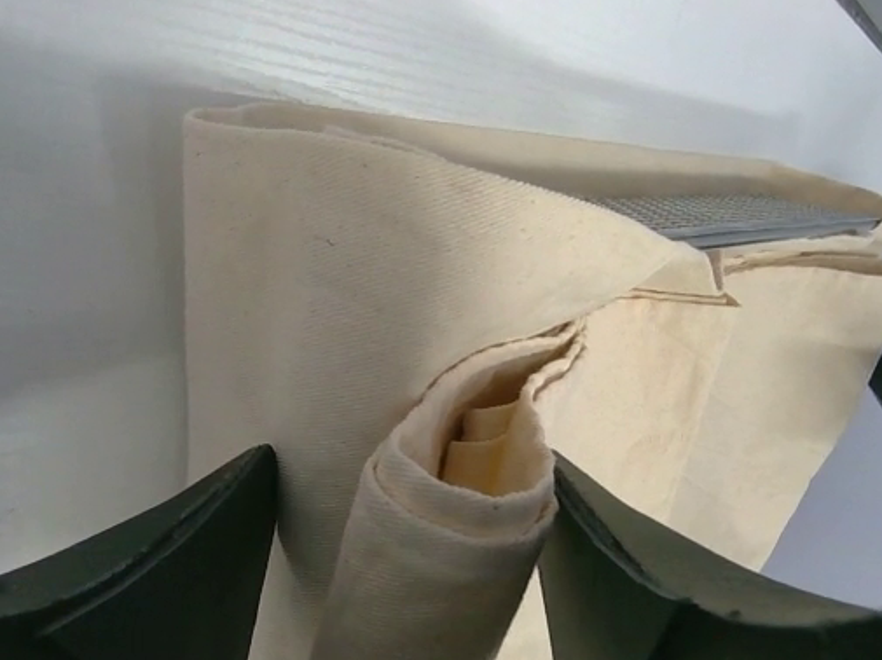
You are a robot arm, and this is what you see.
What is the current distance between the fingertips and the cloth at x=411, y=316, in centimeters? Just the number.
3.7
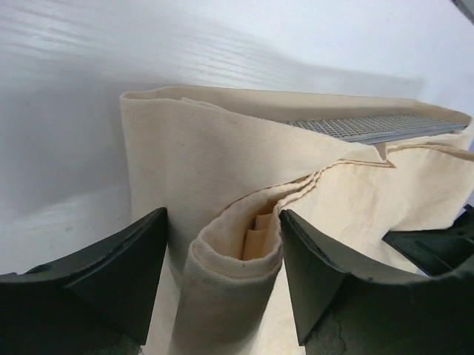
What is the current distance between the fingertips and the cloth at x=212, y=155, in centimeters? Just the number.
3.7
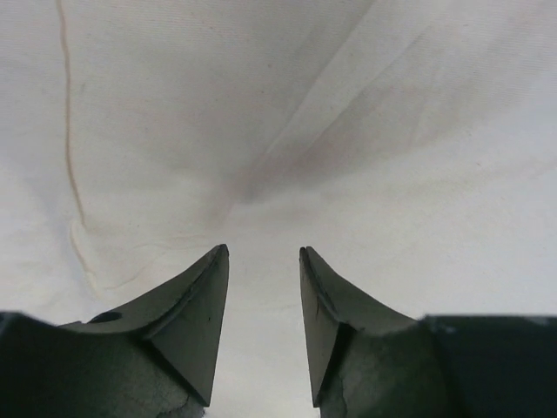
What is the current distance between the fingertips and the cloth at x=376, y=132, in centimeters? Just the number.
7.1
